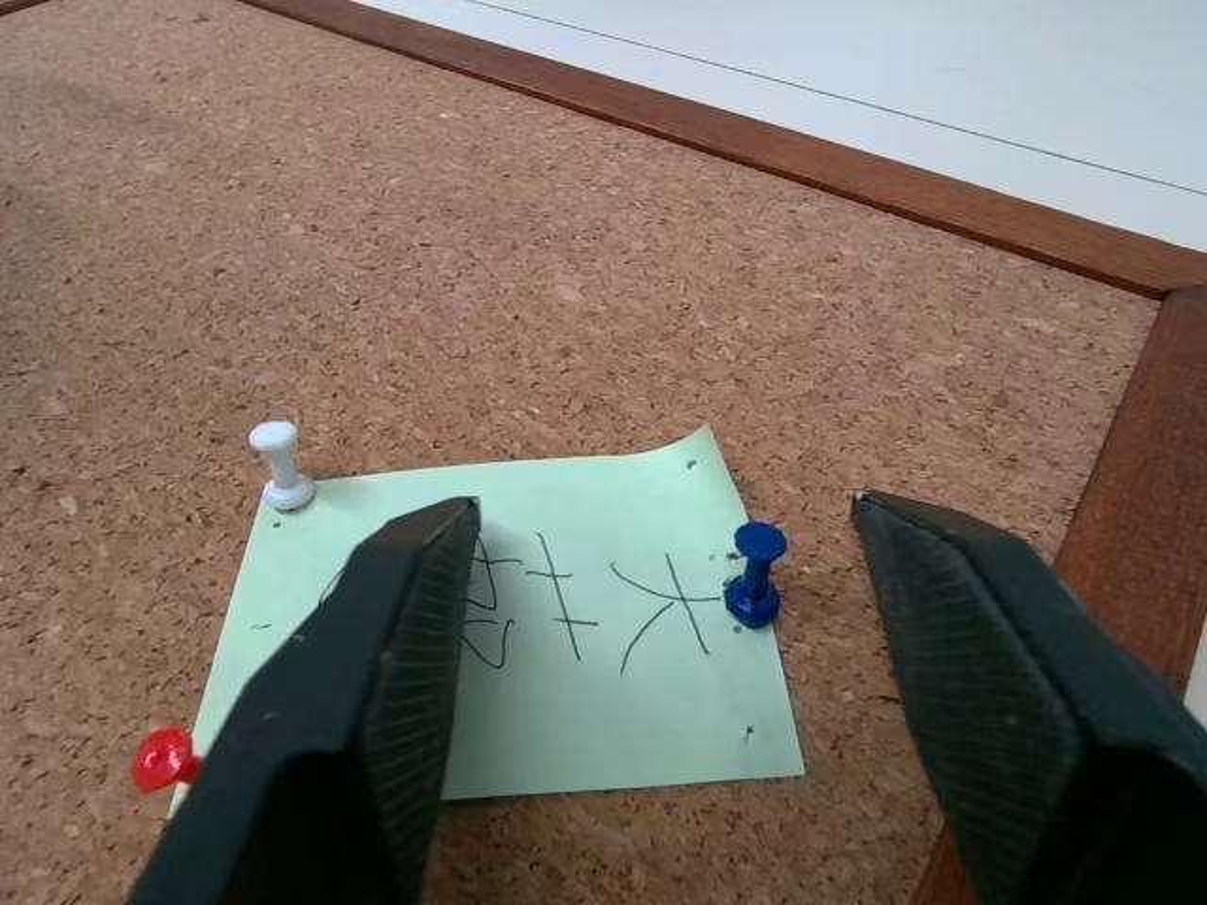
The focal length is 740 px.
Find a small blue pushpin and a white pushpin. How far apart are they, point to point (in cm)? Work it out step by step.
Small blue pushpin: pixel (751, 598), depth ~ 9.9 cm
White pushpin: pixel (274, 438), depth ~ 10.7 cm
Difference in the image plane ~ 7.1 cm
Depth difference = 10.7 - 9.9 = 0.8 cm
Total distance = sqrt(difference in the image plane**2 + depth difference**2) = sqrt(7.1**2 + 0.8**2) = 7.1 cm
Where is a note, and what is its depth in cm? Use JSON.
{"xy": [613, 677], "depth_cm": 9.6}
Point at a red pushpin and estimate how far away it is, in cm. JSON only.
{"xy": [165, 758], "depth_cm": 7.8}
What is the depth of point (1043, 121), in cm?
21.2
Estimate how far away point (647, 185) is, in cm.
17.0
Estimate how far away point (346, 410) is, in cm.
12.8
